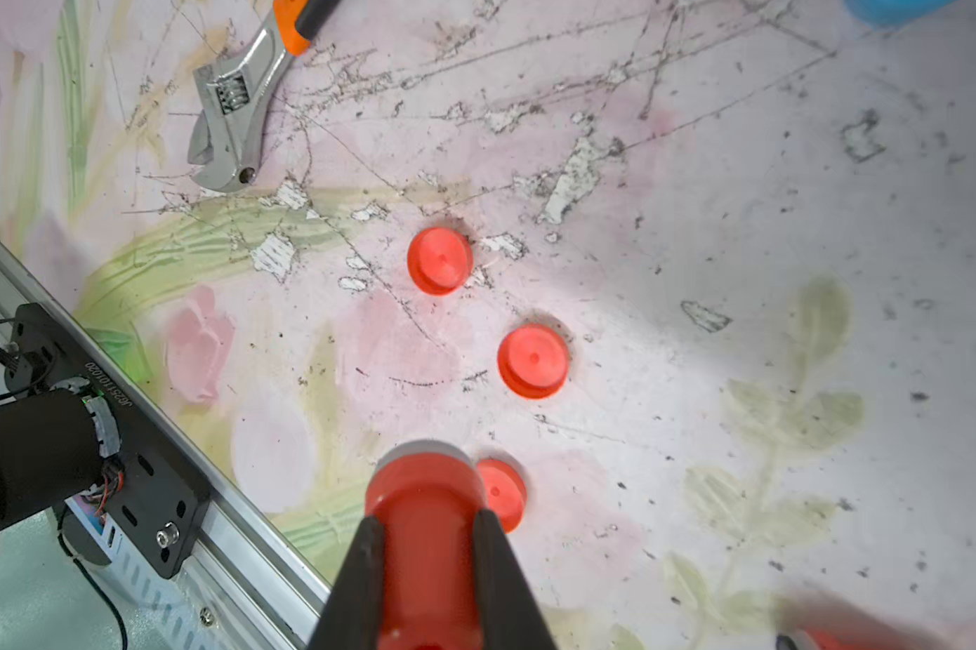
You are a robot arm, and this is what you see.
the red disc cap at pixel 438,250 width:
28 millimetres.
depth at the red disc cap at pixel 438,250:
194 millimetres.
